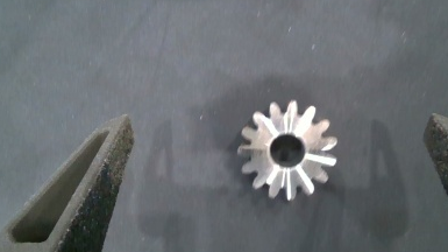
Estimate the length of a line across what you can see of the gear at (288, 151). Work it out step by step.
Actual size ≈ 3.9 cm
Endpoints: (253, 116), (318, 181)
Size in pixels = sqrt((318 - 253)^2 + (181 - 116)^2) = 92 px
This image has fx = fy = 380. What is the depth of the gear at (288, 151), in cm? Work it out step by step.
Depth = focal length * actual size / size in pixels = 380 * 3.9 / 92 = 16.1 cm
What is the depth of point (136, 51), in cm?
18.5
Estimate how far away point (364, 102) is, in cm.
18.0
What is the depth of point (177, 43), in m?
0.184
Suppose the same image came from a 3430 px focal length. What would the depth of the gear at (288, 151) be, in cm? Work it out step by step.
Depth = focal length * actual size / size in pixels = 3430 * 3.9 / 92 = 145.4 cm
